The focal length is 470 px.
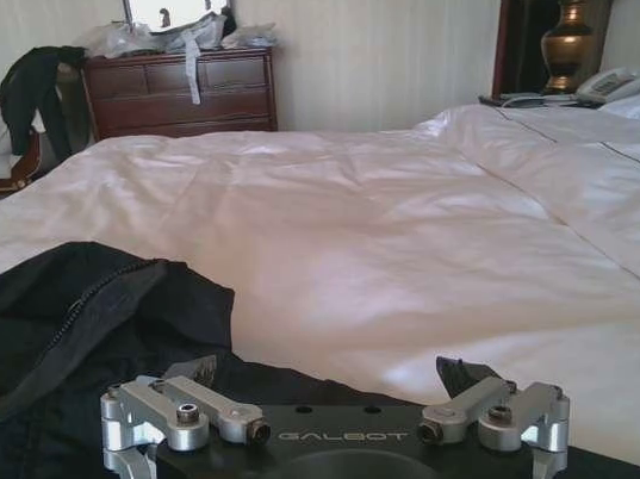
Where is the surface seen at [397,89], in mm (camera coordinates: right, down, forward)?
(560, -1084, 3448)

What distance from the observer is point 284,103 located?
3.418 metres

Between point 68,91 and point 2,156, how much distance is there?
1.809ft

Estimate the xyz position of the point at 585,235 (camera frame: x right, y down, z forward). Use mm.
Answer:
(359, -5, 640)

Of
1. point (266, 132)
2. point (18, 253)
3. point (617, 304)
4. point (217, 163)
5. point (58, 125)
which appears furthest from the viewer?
point (58, 125)

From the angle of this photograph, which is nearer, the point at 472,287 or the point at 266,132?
the point at 472,287

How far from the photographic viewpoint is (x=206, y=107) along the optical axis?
9.582 ft

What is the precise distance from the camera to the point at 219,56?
281.8 cm

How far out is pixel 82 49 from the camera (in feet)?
9.146

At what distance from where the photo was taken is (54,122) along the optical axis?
8.384 ft

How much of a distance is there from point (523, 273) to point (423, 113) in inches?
124.68

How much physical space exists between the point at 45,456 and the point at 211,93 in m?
2.833

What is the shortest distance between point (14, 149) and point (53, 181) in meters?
1.946

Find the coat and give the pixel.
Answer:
(60, 327)

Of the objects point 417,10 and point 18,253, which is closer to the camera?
point 18,253

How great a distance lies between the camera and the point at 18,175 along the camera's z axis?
2.718m

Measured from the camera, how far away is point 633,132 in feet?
3.497

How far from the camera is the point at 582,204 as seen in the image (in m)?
0.693
